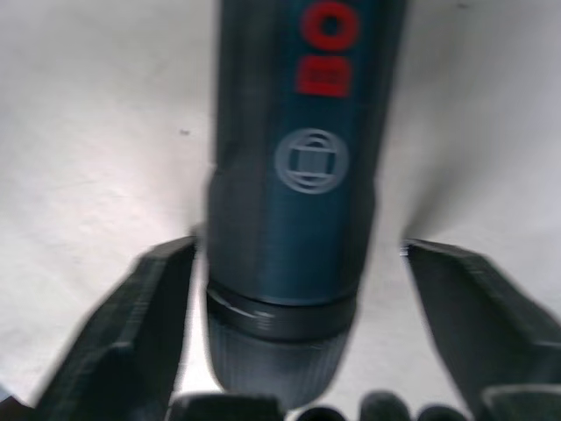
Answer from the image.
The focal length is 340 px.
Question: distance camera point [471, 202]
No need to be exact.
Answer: 4 in

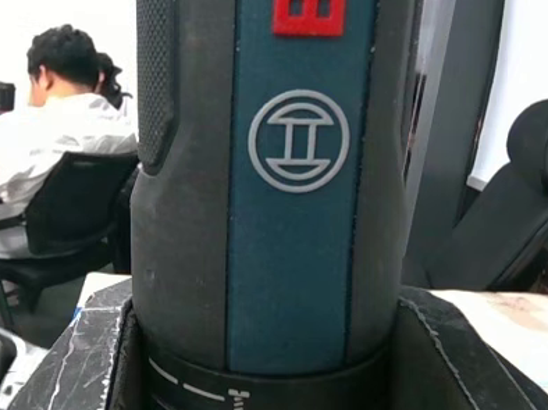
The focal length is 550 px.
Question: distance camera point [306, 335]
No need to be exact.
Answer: 3 in

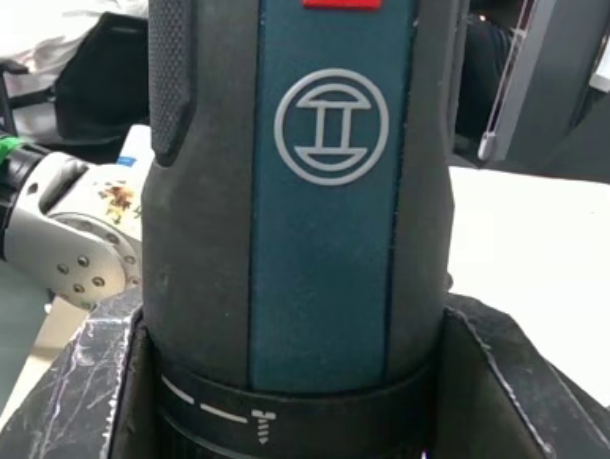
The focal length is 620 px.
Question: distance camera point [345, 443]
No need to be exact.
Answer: 3 in

